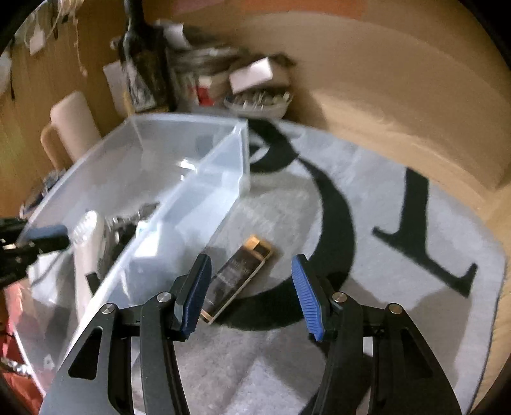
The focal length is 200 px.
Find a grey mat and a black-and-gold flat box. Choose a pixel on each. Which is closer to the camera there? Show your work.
Grey mat: pixel (399, 223), depth ~ 16.7 cm
Black-and-gold flat box: pixel (238, 276), depth ~ 14.1 cm
Compare the depths: 14.1 < 16.7
Closer: black-and-gold flat box
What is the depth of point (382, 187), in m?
0.197
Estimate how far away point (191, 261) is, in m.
0.154
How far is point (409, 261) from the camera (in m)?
0.141
